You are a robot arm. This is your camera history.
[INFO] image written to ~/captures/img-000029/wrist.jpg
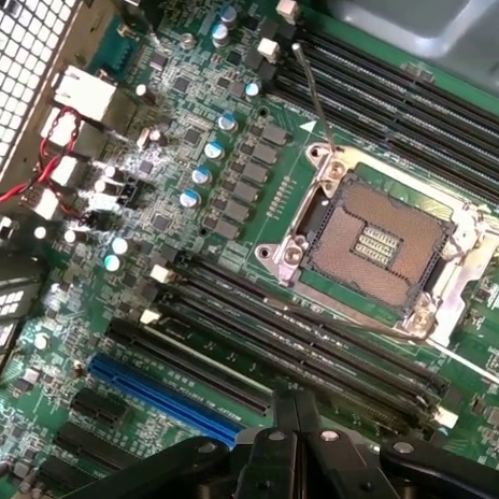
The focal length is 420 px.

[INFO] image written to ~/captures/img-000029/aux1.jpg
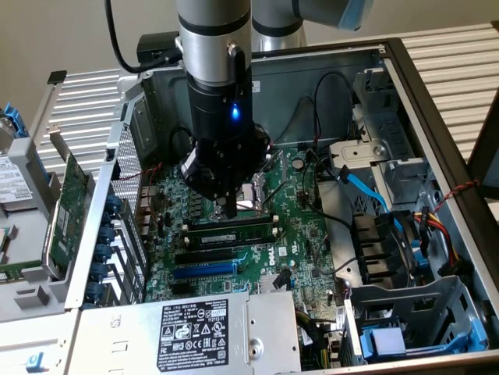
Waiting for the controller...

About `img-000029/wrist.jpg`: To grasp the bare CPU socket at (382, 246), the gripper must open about 6 centimeters.
